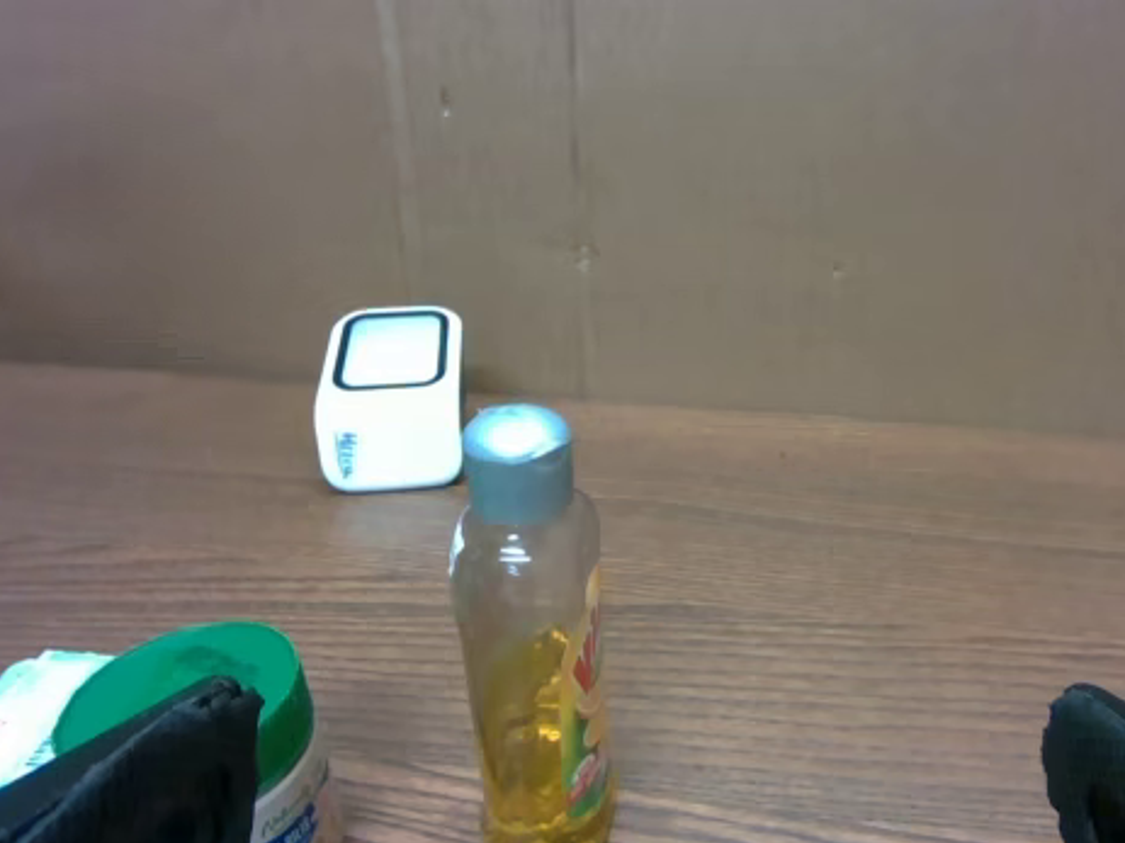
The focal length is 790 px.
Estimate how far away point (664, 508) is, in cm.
49.9
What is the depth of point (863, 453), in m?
0.573
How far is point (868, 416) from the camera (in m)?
0.623
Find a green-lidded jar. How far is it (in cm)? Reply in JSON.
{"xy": [244, 652], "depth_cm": 25.2}
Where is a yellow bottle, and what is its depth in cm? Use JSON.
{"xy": [528, 542], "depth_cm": 22.5}
